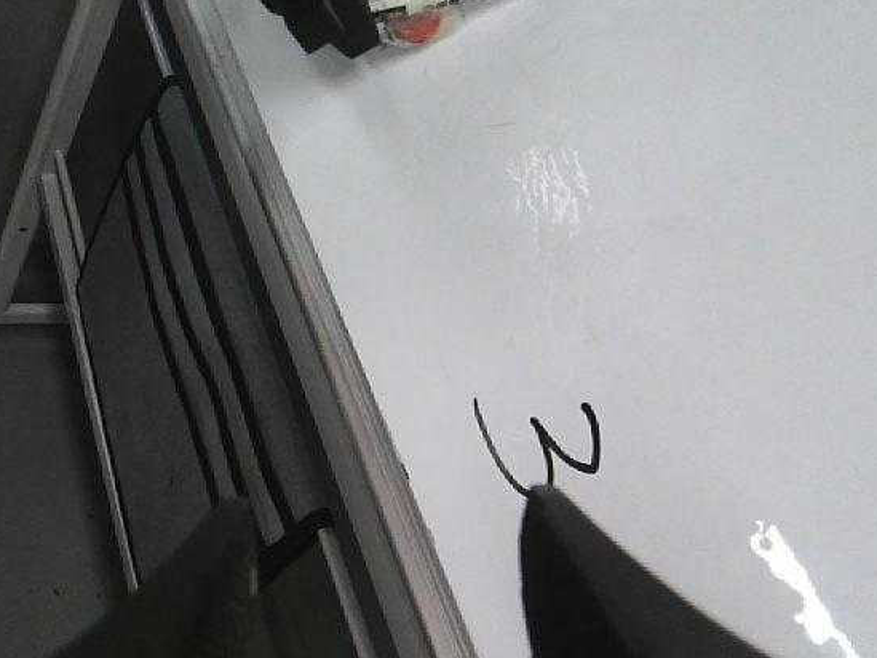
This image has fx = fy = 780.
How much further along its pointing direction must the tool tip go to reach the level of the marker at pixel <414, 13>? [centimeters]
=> Around 38.6cm forward.
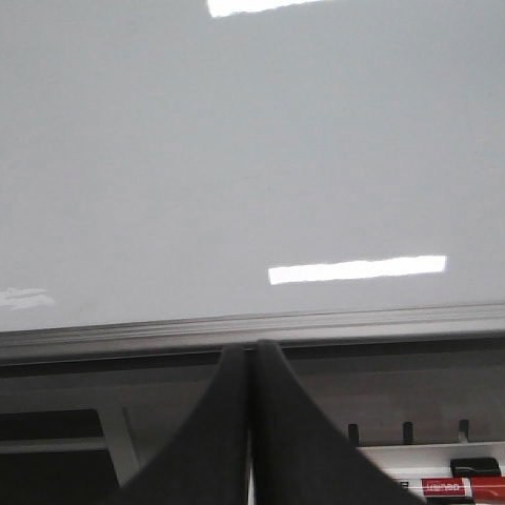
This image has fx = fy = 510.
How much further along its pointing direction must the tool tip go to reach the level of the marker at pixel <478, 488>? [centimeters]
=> Around 17.6cm forward.
